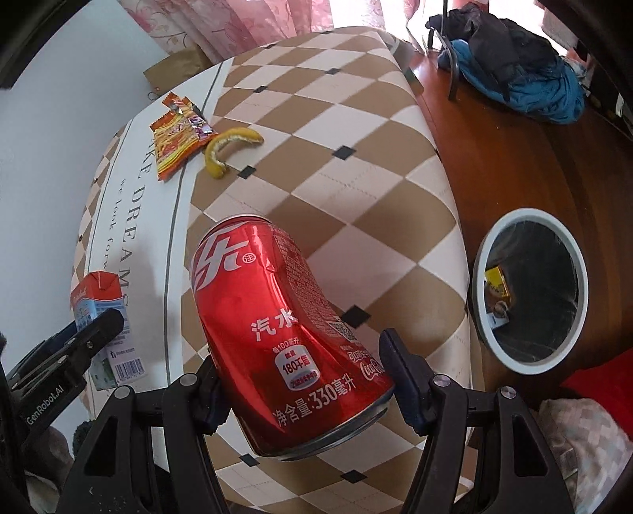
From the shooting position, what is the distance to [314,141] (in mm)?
180

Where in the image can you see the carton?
[99, 305]

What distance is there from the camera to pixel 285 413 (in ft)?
0.222

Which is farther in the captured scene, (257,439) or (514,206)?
(514,206)

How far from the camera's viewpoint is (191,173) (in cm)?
21.5

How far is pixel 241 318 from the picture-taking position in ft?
0.261

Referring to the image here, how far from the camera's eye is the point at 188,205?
0.677 ft

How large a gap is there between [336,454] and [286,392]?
115 mm

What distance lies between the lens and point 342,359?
3.00 inches

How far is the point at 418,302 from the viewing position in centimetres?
14.0

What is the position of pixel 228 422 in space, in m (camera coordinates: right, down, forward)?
(-0.066, 0.120, 0.160)

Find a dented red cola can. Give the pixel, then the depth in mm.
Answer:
[285, 336], 77 mm

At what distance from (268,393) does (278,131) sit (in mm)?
205

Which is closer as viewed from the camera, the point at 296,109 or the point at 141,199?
the point at 296,109

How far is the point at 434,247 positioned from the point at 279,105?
194 millimetres

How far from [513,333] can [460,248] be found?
44.2 centimetres

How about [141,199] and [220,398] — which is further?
[141,199]

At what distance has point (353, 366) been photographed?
0.076 meters

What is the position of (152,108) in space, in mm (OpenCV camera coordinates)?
(-293, -299, 301)

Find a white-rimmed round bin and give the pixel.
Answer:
(530, 289)
